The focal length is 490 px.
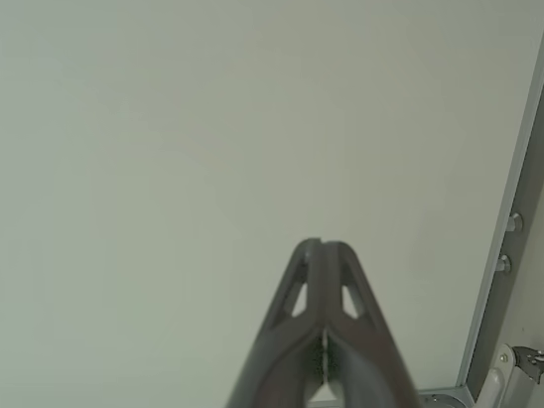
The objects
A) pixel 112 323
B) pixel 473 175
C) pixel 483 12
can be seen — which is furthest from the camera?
pixel 112 323

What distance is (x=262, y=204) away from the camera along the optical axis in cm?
77.0

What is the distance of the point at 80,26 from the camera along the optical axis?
0.639 meters

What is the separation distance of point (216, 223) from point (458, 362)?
576mm

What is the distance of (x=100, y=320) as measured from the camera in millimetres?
862

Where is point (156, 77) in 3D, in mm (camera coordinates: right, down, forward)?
(-155, -170, 674)

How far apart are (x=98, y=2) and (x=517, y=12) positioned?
55.1 cm

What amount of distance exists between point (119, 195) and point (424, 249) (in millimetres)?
505

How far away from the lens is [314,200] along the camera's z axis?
77.1 centimetres

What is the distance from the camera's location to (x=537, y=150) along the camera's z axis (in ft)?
2.653

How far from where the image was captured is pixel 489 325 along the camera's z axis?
98.0 cm

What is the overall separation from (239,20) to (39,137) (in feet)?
1.061

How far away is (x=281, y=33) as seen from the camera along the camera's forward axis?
2.137 feet

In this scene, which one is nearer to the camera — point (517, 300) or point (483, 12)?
point (483, 12)

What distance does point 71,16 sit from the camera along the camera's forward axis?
0.633 meters

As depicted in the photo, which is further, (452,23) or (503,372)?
(503,372)

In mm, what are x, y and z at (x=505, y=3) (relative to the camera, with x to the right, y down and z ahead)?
(315, -271, 638)

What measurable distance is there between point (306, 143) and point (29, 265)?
1.585ft

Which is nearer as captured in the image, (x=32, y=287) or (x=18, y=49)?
(x=18, y=49)

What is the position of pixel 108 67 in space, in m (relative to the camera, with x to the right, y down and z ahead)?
(-0.215, -0.181, 0.664)

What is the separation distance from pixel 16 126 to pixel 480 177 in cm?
69.1

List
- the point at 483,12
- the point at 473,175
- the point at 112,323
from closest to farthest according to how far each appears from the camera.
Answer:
the point at 483,12, the point at 473,175, the point at 112,323

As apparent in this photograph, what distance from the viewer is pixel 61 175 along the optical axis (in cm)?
73.0
